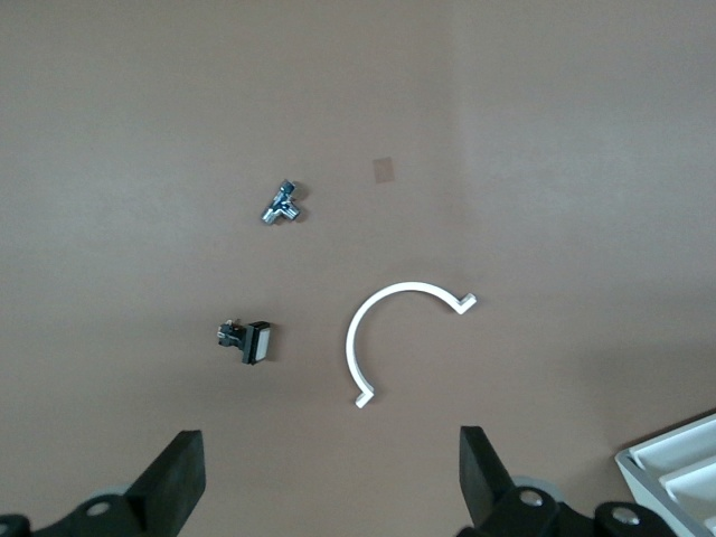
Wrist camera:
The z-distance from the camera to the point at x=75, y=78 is 56.6 cm.
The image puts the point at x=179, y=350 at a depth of 58.3 cm.
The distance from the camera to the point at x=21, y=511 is 61.8 cm.
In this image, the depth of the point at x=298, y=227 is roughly 55.8 cm.
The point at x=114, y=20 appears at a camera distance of 55.6 cm.
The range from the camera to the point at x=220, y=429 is 58.6 cm.
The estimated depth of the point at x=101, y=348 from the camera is 59.1 cm.
